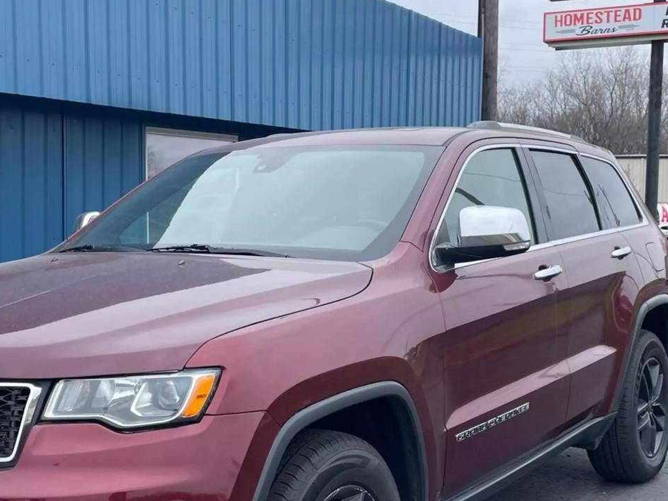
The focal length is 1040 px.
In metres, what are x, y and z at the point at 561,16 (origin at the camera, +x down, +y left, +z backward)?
(-6.07, -5.91, -27.29)

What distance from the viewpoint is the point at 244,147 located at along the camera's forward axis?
485 cm

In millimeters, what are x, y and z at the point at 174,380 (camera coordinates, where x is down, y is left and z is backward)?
(344, 422, -2758)

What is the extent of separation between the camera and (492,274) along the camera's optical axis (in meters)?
4.09

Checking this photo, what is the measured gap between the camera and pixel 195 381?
9.11 ft

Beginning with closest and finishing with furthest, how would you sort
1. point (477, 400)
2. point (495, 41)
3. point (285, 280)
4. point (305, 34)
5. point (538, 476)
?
point (285, 280), point (477, 400), point (538, 476), point (305, 34), point (495, 41)

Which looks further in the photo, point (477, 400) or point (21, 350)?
point (477, 400)

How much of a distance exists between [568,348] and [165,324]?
2397 millimetres

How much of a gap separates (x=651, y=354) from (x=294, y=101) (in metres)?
6.80

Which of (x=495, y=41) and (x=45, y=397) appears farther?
(x=495, y=41)

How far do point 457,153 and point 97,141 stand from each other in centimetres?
607

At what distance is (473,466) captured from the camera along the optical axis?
3.93m

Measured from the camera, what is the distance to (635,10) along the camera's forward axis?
25.0 meters

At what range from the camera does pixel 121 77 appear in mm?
9358

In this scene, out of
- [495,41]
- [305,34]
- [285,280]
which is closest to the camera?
[285,280]

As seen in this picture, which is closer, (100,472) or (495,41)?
(100,472)

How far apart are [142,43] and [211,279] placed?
667 cm

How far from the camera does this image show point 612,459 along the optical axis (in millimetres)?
5620

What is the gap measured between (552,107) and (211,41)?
214ft

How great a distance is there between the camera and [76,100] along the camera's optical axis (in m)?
8.88

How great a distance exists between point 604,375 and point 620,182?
1473 millimetres

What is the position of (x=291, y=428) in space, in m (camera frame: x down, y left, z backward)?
(0.50, 0.12, -2.93)

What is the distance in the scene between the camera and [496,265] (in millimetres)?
4144
